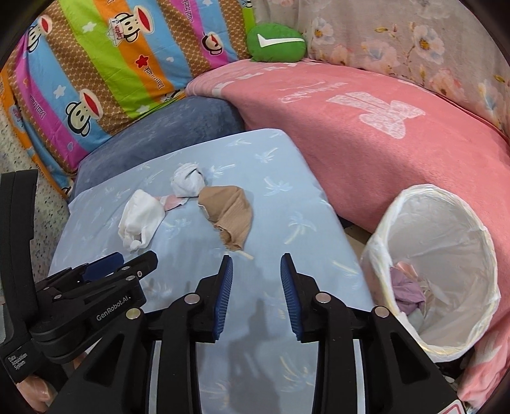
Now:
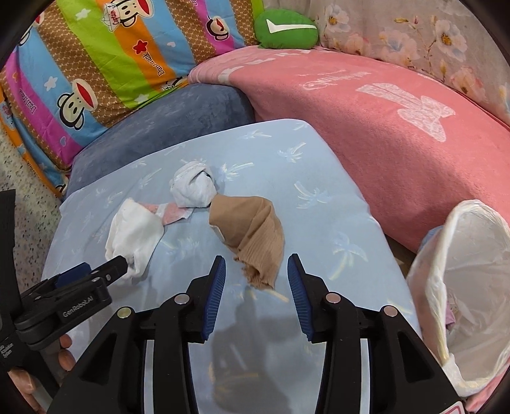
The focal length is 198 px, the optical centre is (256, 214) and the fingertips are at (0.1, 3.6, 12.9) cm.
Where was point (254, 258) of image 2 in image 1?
[228, 226]
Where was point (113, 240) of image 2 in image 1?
[125, 220]
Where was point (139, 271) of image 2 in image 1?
[144, 243]
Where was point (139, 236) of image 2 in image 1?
[146, 217]
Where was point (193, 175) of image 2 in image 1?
[188, 172]
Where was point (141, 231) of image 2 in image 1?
[147, 213]
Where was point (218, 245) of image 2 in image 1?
[205, 222]
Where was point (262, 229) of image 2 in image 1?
[233, 206]
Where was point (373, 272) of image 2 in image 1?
[321, 240]
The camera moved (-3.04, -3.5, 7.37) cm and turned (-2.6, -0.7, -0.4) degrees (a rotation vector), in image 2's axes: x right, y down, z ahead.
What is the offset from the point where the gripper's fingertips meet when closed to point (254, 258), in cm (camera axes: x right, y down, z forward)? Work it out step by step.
Match in image 1: (228, 226)
Lens distortion: small
With the camera's turn undone = (228, 226) rotated by (2.6, 0.7, 0.4) degrees = (230, 217)
Disparity in y = 217 - 258 = -41 px
Pixels from centre = 217 - 214 = 3 px
Depth = (focal length * move down - pixels from centre * move ahead) / disparity = (198 * (-3.5) - 3 * 7.37) / (-41) = (-693 - 22.11) / (-41) = -715.11 / (-41) = 17.4 cm
Right of the camera ~ -0.1 cm
Down from the camera ~ 4.0 cm
From the fingertips = (right, down, depth) - fingertips = (-0.1, 4.0, 17.4) - (0.1, 3.6, 12.9) = (-0.2, 0.4, 4.5) cm
Between the fingers? no
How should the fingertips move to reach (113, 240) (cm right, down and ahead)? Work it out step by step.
Match in image 1: (125, 220)
Lens distortion: too large to triangulate
Depth by eye ~ 19.3 cm
Right of the camera ~ -17.4 cm
Down from the camera ~ 3.2 cm
From the fingertips = (right, down, depth) - fingertips = (-17.4, 3.2, 19.3) - (0.1, 3.6, 12.9) = (-17.5, -0.4, 6.4) cm
Between the fingers? no
